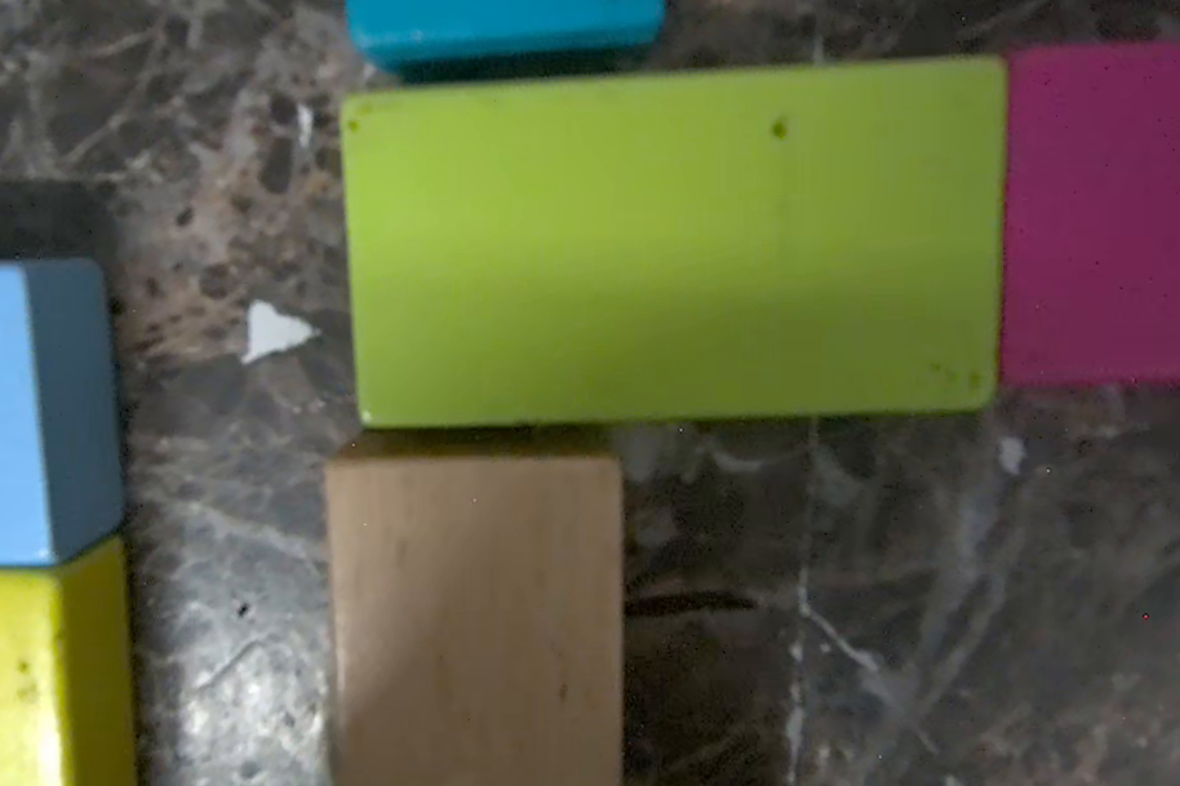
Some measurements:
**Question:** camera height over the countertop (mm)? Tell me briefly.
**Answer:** It's 97 millimetres up.

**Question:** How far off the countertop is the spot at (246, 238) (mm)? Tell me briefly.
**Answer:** Its height is 0 millimetres.

